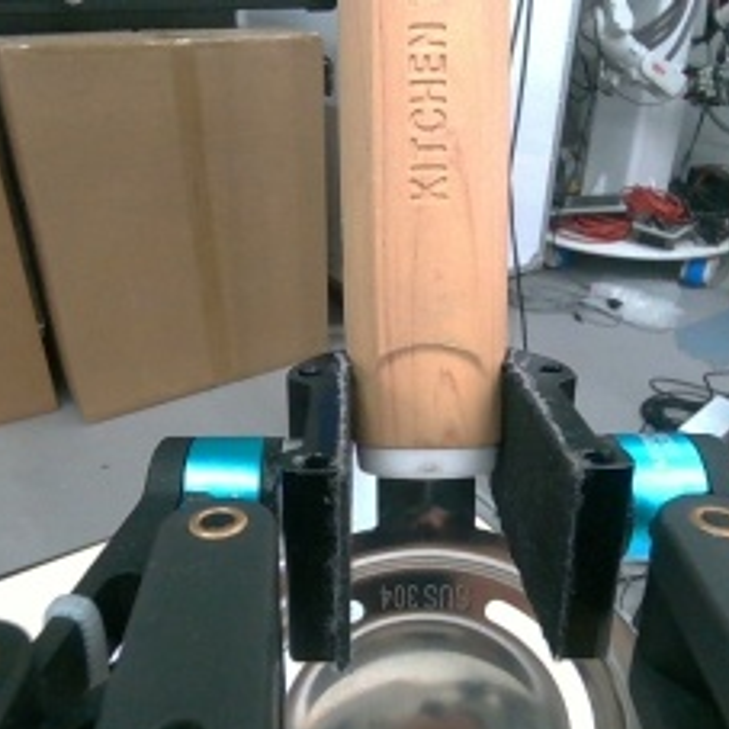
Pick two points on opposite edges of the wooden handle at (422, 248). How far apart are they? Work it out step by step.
True size ~ 2.4 cm
Opposite edges: (345, 248), (505, 248)
Apparent size = 505 - 345 = 160 px
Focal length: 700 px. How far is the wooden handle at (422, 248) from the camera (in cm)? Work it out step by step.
Distance = focal length * true size / apparent size = 700 * 2.4 / 160 = 10.5 cm
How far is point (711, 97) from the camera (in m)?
2.463
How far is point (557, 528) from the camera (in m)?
0.081
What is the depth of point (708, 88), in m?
2.450
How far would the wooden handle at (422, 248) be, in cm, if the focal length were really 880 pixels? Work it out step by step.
Distance = focal length * true size / apparent size = 880 * 2.4 / 160 = 13.2 cm
